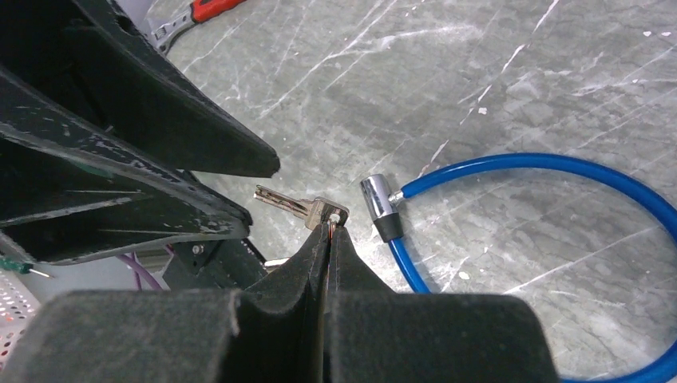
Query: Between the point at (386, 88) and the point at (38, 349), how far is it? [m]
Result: 0.338 m
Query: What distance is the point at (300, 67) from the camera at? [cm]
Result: 39.0 cm
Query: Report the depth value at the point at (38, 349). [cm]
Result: 3.0 cm
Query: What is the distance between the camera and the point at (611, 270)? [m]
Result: 0.249 m
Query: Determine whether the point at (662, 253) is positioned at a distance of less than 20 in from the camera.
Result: Yep
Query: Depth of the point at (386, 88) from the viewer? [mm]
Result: 341 mm
